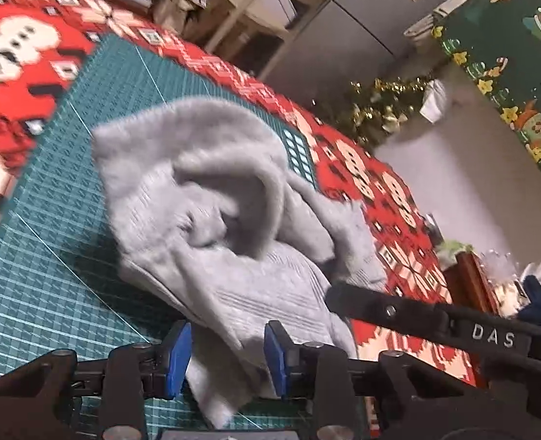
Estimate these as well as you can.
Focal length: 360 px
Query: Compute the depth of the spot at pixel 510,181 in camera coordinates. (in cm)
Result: 113.7
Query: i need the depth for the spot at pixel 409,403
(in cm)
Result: 6.8
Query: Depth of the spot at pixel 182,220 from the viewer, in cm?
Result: 17.5
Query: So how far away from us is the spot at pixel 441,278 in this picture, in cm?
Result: 57.0
